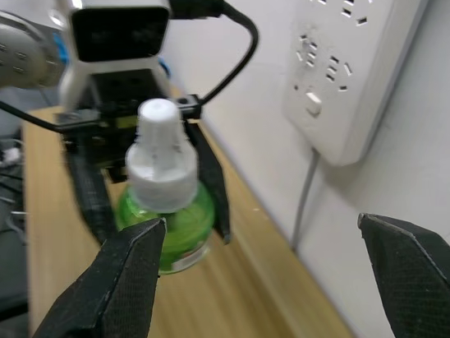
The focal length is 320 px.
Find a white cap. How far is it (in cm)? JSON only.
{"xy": [163, 159], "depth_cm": 12.3}
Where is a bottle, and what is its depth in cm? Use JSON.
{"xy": [164, 188], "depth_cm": 12.8}
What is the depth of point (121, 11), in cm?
13.5
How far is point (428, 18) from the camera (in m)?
0.180
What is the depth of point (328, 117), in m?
0.242
